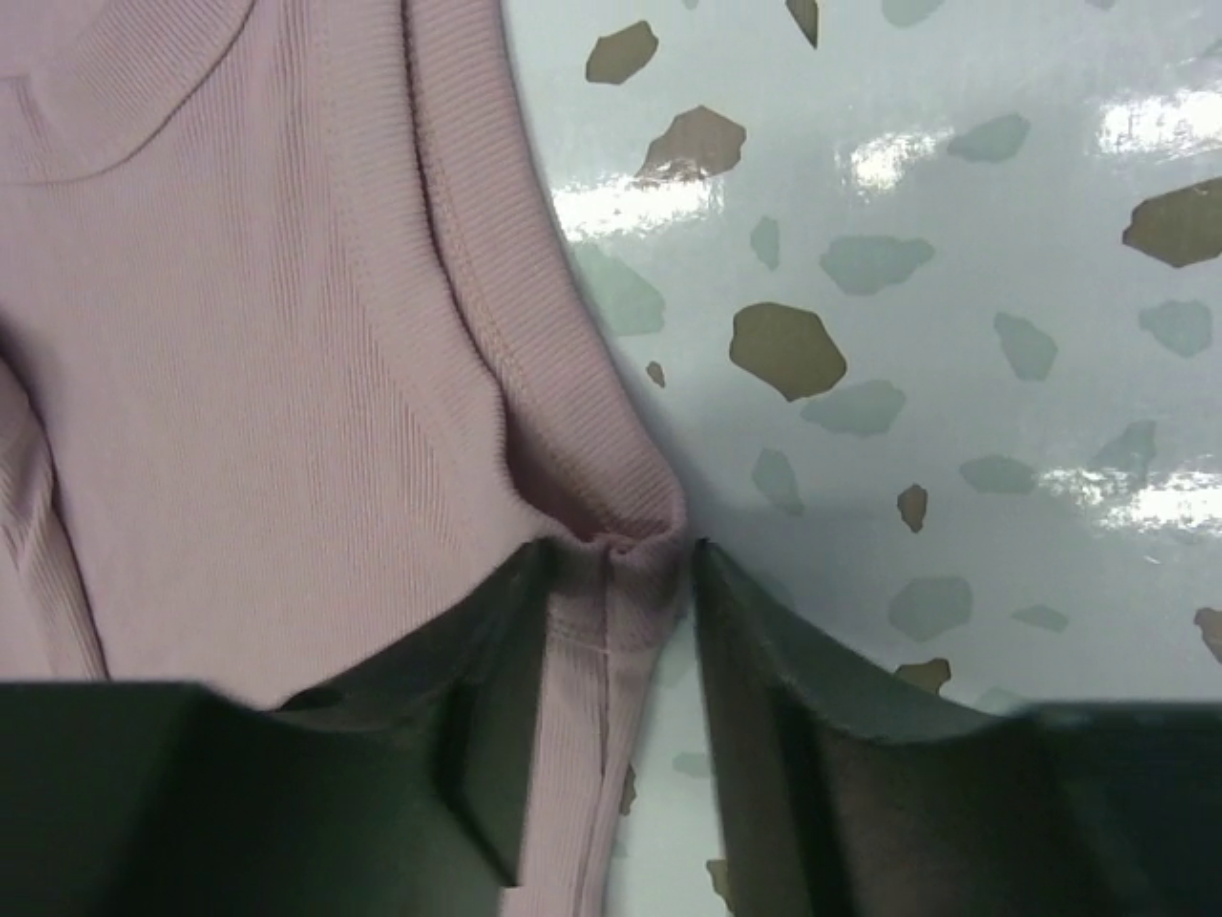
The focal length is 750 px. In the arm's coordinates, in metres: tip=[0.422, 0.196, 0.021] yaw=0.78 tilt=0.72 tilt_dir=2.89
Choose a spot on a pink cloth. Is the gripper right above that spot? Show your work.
Pink cloth: at (308, 358)
Where the gripper would land: (620, 560)
Offset right in the picture ≈ -0.082 m
Offset up in the picture ≈ 0.036 m
Picture right, in the arm's axes = (cos(yaw), sin(yaw)) = (cos(0.78), sin(0.78)) = (0.711, 0.703)
Picture up, in the arm's axes = (-sin(yaw), cos(yaw)) = (-0.703, 0.711)
Move = offset right × picture right + offset up × picture up = -0.082 × (0.711, 0.703) + 0.036 × (-0.703, 0.711) = (-0.084, -0.032) m
New position = tip + move = (0.422, 0.196) + (-0.084, -0.032) = (0.338, 0.164) m
Distance to move = √((-0.084)² + (-0.032)²) = 0.090 m
Lined up (within 0.02 m)? 0.090 ≥ 0.02, so no
